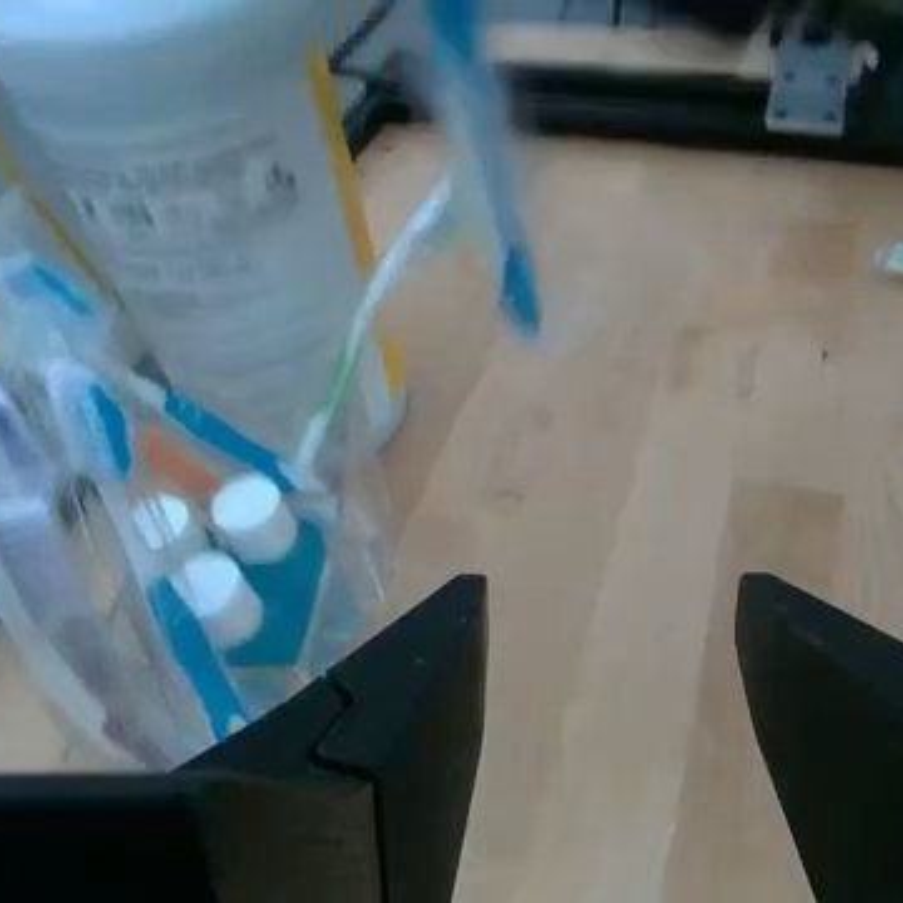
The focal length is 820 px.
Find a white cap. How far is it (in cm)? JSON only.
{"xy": [252, 512], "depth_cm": 26.0}
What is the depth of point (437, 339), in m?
0.451
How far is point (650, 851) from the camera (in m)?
0.276
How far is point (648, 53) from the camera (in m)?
0.644
